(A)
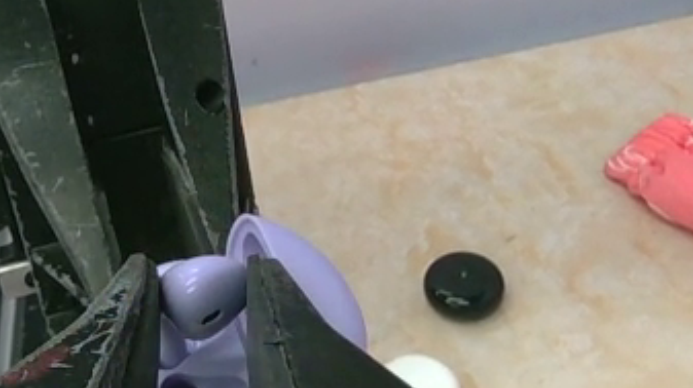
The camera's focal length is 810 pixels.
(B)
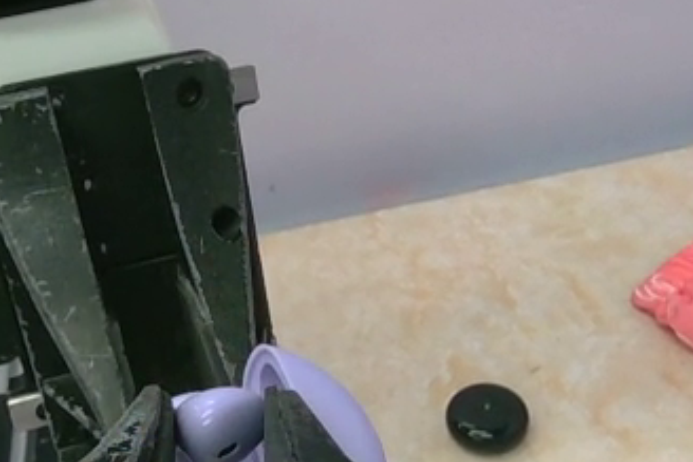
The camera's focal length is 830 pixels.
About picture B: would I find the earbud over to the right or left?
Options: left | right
left
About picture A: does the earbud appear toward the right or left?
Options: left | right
left
